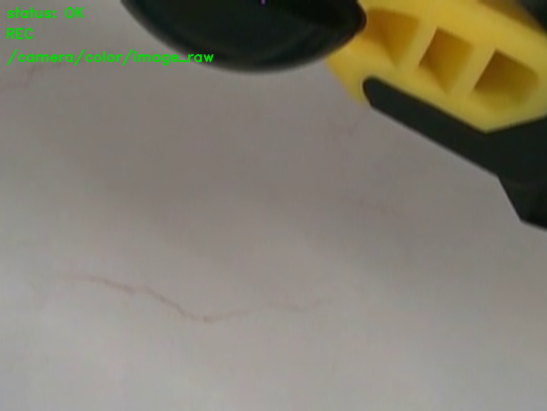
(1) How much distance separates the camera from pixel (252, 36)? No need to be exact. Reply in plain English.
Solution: Approximately 10 cm.
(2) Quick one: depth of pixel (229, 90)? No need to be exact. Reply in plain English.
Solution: Approximately 28 cm.
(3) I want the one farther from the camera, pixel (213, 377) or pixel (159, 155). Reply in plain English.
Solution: Pixel (213, 377) lies farther out.
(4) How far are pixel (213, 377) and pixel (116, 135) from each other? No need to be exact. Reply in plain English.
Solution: 16 cm
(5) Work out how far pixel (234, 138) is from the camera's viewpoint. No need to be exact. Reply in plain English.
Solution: It's 30 cm away.
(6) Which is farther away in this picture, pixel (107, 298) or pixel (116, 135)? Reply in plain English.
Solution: Pixel (107, 298) is further.
